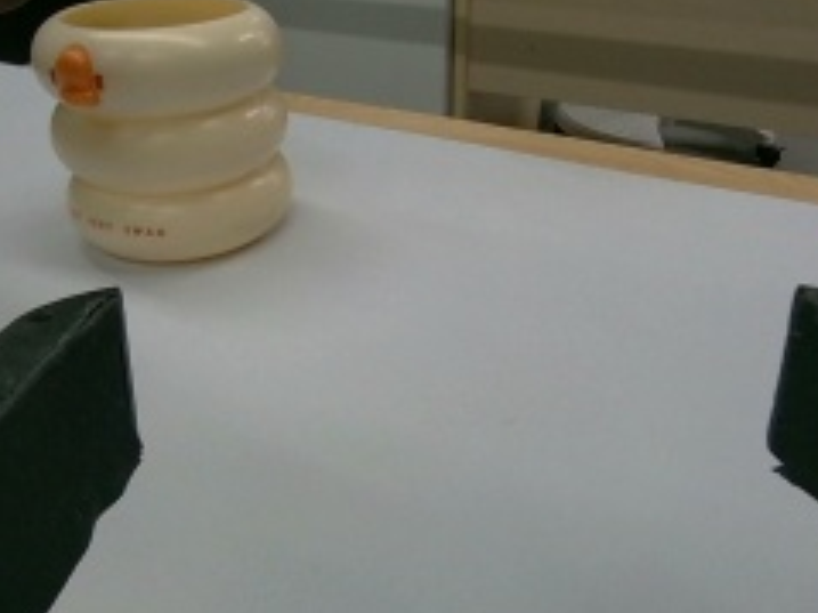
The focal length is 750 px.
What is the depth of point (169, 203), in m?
0.31
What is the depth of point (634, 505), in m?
0.21
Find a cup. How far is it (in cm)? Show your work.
Location: (165, 124)
Endpoints: (53, 138), (285, 116)
Apparent span = sqrt((285 - 53)^2 + (138 - 116)^2) = 233 px
True span: about 9.6 cm
Depth = focal length * true span / apparent span = 750 * 9.6 / 233 = 30.9 cm
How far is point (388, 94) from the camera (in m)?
1.63
